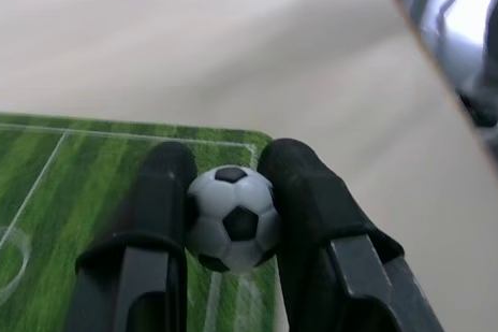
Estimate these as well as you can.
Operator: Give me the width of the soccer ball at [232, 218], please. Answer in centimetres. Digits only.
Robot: 1.6
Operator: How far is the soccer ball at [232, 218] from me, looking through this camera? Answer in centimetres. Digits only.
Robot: 7.9
